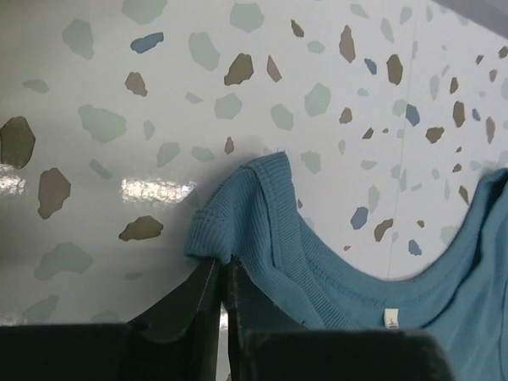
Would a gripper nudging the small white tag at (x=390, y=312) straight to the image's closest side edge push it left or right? right
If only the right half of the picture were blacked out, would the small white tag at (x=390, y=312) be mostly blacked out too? yes
